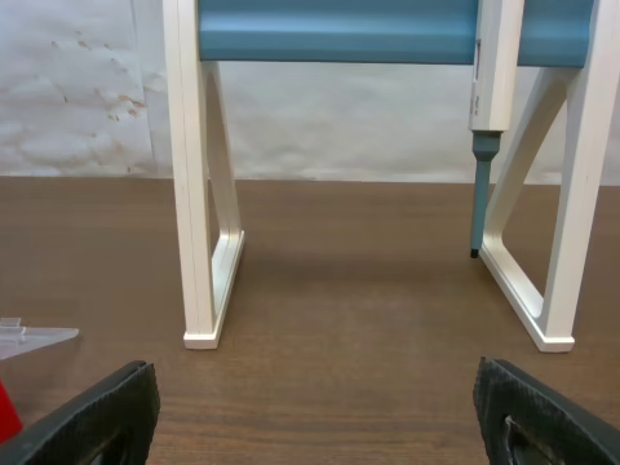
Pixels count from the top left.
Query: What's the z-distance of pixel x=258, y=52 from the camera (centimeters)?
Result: Pixel x=258, y=52 appears at a camera distance of 28.4 cm.
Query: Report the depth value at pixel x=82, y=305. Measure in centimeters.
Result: Relative to the camera, pixel x=82, y=305 sits at a depth of 38.7 cm.
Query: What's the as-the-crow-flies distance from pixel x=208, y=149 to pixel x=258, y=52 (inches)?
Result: The distance of pixel x=208, y=149 from pixel x=258, y=52 is about 4.7 in.
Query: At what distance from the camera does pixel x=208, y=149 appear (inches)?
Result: The camera sees pixel x=208, y=149 at a depth of 14.9 in.
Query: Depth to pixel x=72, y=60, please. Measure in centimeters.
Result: From the viewpoint of this photo, pixel x=72, y=60 is 56.5 cm away.
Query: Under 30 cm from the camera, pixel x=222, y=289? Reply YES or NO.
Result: NO.
